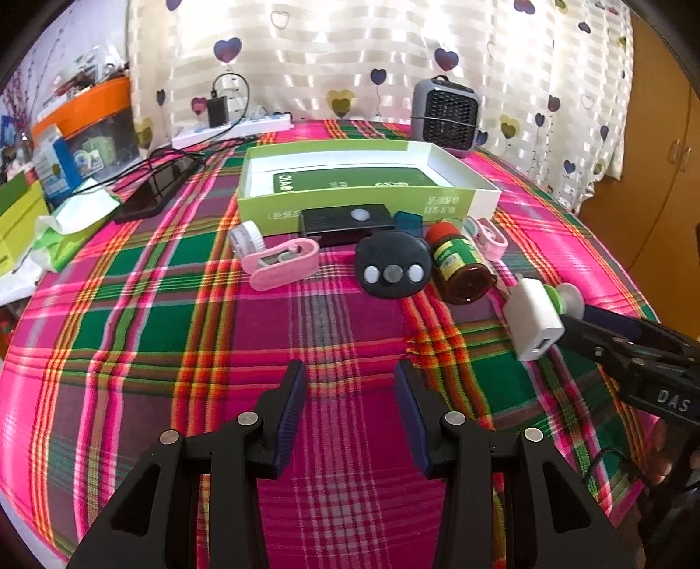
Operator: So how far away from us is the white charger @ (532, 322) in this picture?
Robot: 4.9 in
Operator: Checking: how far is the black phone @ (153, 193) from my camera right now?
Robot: 9.7 in
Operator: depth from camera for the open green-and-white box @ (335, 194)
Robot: 7.3 in
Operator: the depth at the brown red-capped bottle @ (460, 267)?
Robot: 5.8 in
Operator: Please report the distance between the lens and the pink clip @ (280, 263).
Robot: 6.1 in
